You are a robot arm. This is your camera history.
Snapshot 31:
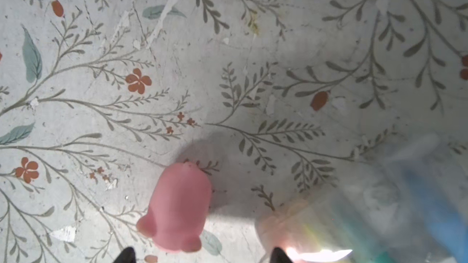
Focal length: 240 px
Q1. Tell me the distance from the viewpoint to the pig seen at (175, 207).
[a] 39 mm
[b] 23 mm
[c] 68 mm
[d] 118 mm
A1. d

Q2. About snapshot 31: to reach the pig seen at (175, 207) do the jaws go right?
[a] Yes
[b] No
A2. b

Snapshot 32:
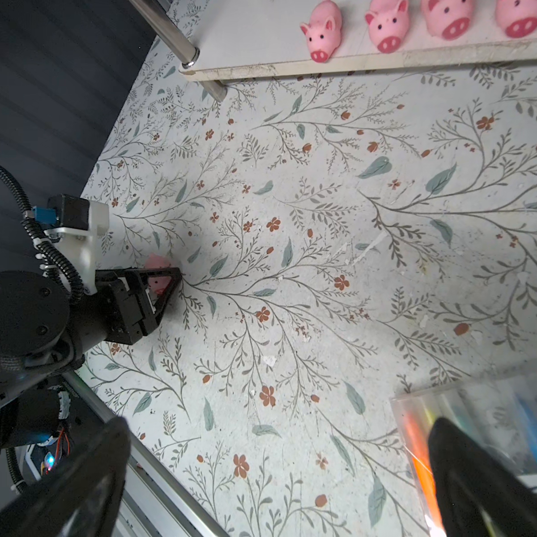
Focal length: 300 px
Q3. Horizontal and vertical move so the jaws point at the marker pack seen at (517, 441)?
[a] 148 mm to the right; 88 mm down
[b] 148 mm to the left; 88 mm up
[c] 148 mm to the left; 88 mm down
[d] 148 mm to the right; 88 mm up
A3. a

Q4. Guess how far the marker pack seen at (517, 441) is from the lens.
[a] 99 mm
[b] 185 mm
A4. b

